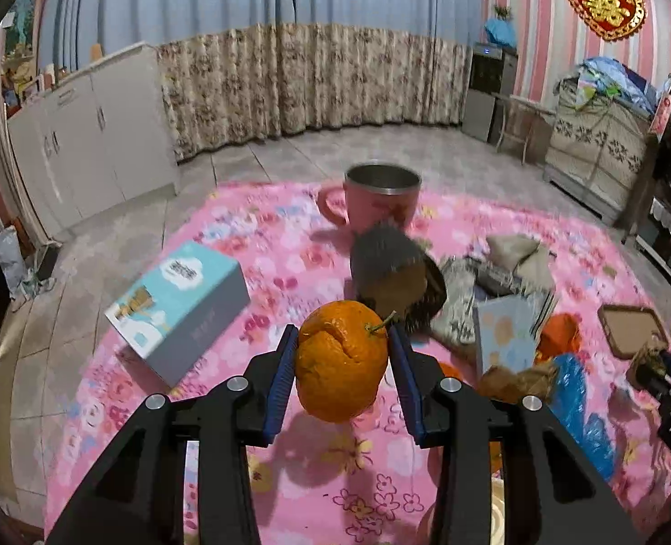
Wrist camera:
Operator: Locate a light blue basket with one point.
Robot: This image doesn't seem to have a light blue basket in it.
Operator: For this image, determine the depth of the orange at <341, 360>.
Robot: 3.9 in.
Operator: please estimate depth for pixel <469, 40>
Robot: 71.9 in.
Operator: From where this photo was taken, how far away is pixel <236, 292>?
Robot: 8.6 in.
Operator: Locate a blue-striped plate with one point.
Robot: No blue-striped plate in view, so I can't say.
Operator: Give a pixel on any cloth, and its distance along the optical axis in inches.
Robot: <297, 473>, 5.5 in
